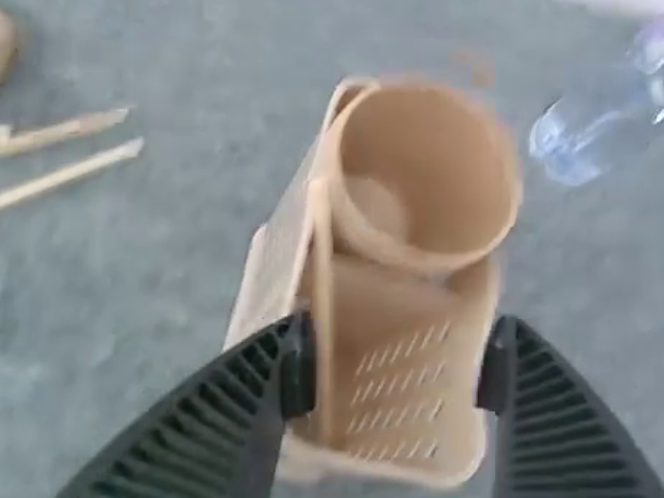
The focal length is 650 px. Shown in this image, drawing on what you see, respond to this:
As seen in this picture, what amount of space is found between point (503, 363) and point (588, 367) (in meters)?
0.350

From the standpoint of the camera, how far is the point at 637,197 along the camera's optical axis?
0.503 metres

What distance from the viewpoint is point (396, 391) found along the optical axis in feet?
0.919

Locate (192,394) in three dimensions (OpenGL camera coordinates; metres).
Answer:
(-0.022, -0.023, -0.105)

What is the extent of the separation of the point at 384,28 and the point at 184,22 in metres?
0.148

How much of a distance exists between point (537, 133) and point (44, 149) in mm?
339

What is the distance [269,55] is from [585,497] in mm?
401

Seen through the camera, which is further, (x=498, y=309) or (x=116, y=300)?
(x=498, y=309)

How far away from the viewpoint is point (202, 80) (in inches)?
16.45

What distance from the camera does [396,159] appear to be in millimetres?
268

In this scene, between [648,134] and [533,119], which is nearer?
[648,134]

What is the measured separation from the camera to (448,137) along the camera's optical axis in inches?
9.94

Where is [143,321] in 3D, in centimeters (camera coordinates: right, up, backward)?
(-9.9, -3.8, -35.3)

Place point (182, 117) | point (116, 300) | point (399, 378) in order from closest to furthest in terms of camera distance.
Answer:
point (399, 378) → point (116, 300) → point (182, 117)

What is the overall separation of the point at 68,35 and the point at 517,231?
12.47 inches

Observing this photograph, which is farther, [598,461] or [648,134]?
[648,134]

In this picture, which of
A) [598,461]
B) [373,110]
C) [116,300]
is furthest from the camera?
[116,300]

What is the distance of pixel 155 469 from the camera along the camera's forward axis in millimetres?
89

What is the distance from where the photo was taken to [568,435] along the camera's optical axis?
94 mm

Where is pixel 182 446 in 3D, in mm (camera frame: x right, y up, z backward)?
(-21, -27, -93)

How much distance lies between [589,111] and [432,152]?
0.760 ft

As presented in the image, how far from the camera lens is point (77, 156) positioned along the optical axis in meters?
0.374

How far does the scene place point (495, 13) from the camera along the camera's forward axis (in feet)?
1.747
